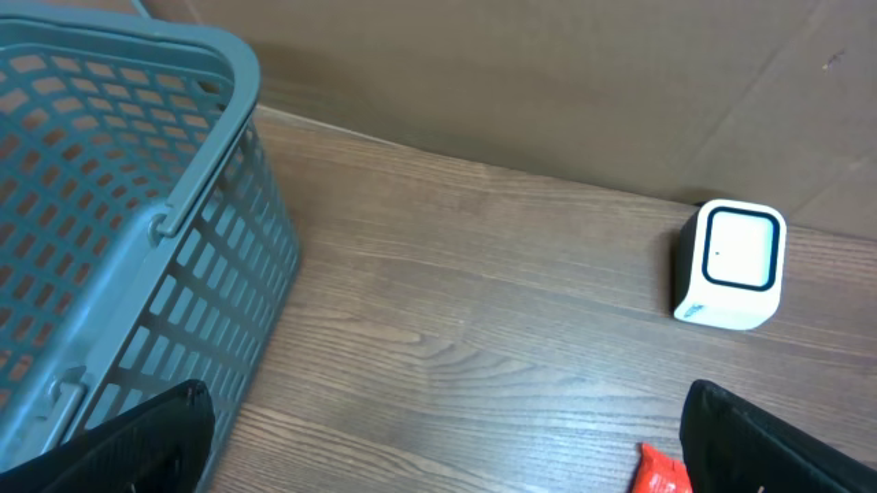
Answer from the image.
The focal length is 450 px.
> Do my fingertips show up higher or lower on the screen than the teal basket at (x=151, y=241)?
lower
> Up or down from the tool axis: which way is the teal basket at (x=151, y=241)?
down
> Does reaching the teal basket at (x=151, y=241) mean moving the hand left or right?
left
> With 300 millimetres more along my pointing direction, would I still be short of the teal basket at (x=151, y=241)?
no
